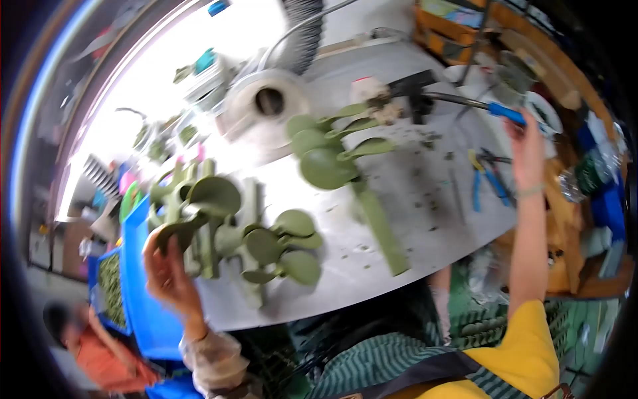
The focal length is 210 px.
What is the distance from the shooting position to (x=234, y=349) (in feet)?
0.820

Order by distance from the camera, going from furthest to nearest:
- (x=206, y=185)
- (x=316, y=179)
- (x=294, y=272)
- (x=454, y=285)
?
1. (x=454, y=285)
2. (x=294, y=272)
3. (x=316, y=179)
4. (x=206, y=185)

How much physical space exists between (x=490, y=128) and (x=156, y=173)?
1.290 metres

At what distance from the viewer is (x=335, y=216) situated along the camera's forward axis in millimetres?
446

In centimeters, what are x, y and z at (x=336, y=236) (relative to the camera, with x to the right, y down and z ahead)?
(1.6, 5.8, 43.2)

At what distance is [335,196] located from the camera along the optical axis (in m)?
0.465

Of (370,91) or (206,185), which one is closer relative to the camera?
(206,185)

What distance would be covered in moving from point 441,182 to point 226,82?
820 millimetres

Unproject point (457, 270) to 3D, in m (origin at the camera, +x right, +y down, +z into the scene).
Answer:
(0.700, 0.332, 0.918)

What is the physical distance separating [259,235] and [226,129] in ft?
1.229

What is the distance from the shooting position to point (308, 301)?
39.4 centimetres

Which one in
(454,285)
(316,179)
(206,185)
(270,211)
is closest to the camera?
(206,185)

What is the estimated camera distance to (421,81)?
0.399 meters

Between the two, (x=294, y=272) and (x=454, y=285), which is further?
(x=454, y=285)

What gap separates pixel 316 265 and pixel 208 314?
1.066 ft

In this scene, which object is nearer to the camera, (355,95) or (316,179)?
(316,179)

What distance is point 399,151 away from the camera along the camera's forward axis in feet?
1.499

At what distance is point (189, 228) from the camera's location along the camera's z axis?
230 millimetres

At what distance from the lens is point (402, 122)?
1.572 feet

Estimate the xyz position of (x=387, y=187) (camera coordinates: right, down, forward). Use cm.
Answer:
(12.7, -4.8, 43.4)

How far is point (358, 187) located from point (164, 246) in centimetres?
31.2

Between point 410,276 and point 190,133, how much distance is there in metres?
0.885

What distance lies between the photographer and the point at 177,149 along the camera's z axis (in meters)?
0.632
